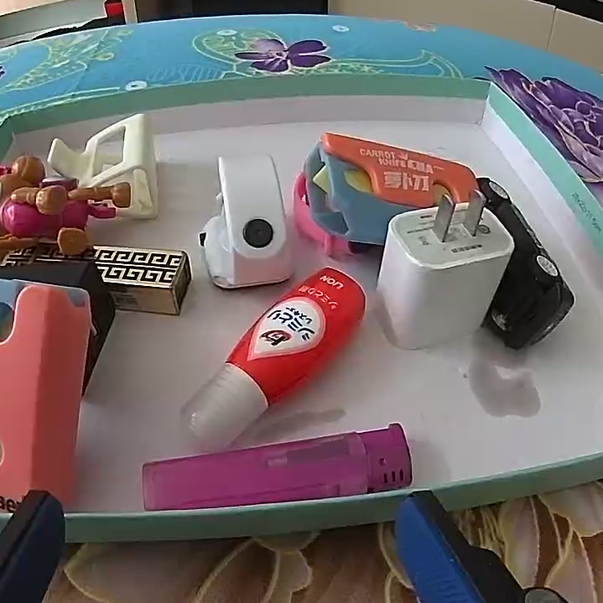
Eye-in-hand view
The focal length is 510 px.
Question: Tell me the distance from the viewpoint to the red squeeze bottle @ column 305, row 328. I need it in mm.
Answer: The z-distance from the camera to the red squeeze bottle @ column 305, row 328 is 162 millimetres.

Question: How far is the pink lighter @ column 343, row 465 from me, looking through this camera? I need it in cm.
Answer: The pink lighter @ column 343, row 465 sits 14.5 centimetres from the camera.

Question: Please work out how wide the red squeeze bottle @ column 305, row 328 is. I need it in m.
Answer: Measured across, the red squeeze bottle @ column 305, row 328 comes to 0.024 metres.

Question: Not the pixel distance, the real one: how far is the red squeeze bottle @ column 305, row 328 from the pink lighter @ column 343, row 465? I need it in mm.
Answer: The distance separating the red squeeze bottle @ column 305, row 328 and the pink lighter @ column 343, row 465 is roughly 45 millimetres.

